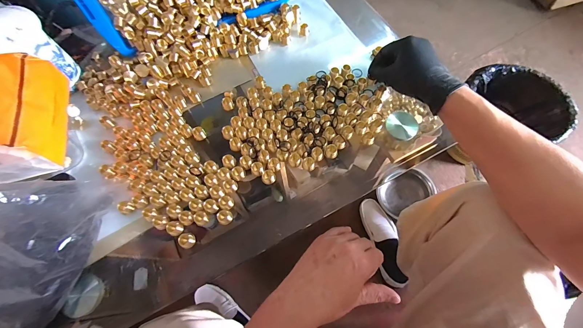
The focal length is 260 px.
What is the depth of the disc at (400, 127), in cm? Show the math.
Opposite edges: (385, 125), (419, 125)
Actual size ≈ 5.8 cm
Size in the image = 419 - 385 = 34 px
Distance from the camera = focal length × actual size / size in the image = 260 × 5.8 / 34 = 44.4 cm
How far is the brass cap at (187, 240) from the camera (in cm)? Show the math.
Opposite edges: (177, 241), (196, 241)
Actual size ≈ 2.7 cm
Size in the image = 196 - 177 = 19 px
Distance from the camera = focal length × actual size / size in the image = 260 × 2.7 / 19 = 36.9 cm
